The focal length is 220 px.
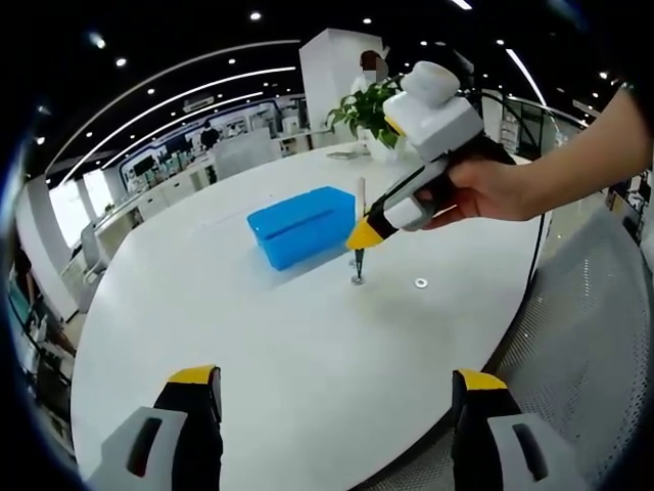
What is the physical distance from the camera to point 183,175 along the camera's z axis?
6.020 feet

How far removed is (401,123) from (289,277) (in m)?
0.231

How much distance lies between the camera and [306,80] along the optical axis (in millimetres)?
2404

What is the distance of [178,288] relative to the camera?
0.986 feet

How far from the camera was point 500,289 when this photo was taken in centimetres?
22.3

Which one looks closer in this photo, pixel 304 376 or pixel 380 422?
pixel 380 422

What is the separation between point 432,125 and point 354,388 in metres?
0.223

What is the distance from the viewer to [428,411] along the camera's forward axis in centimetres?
14.0

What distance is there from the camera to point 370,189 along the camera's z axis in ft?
1.652

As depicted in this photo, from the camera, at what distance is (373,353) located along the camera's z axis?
0.193 metres

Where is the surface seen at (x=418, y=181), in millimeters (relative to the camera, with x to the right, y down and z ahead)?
(65, -69, 160)

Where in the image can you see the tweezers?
(358,257)

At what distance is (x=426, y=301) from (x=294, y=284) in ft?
0.544

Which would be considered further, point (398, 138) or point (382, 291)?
point (398, 138)

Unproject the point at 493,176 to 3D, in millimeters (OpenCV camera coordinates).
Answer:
(123, -71, 130)

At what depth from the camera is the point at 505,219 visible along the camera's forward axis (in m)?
0.163

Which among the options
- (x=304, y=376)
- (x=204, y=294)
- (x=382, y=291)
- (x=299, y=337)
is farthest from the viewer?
(x=204, y=294)

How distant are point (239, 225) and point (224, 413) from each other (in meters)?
0.392

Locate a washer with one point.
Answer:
[357, 279]
